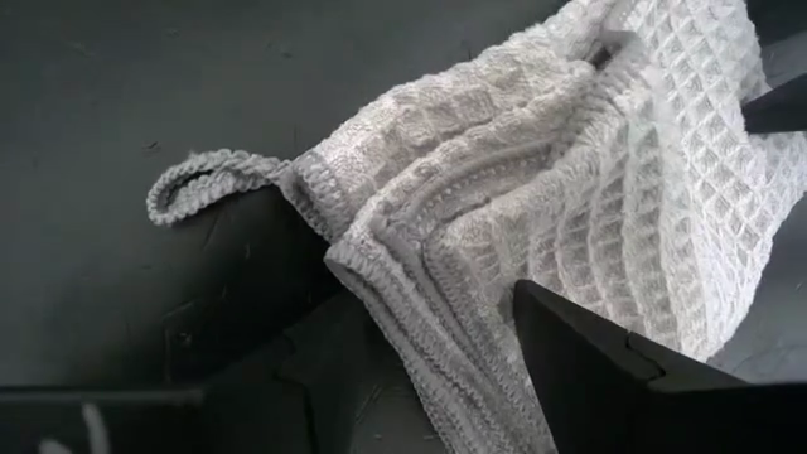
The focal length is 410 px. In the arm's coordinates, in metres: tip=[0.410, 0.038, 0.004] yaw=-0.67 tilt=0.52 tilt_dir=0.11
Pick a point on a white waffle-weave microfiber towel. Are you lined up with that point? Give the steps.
White waffle-weave microfiber towel: pixel (607, 193)
Going straight down, the gripper lands at: (444, 302)
Error right in the picture ≈ 0.045 m
Error up in the picture ≈ 0.030 m
Picture right, in the arm's axes = (cos(yaw), sin(yaw)) = (cos(-0.67), sin(-0.67)) = (0.784, -0.621)
Picture up, in the arm's axes = (-sin(yaw), cos(yaw)) = (0.621, 0.784)
Move = error right × picture right + error up × picture up = 0.045 × (0.784, -0.621) + 0.030 × (0.621, 0.784) = (0.054, -0.004) m
New position = tip + move = (0.410, 0.038) + (0.054, -0.004) = (0.464, 0.034) m
Length of the move = √(0.054² + (-0.004)²) = 0.054 m
Lined up (within 0.02 m)? 0.054 ≥ 0.02, so no
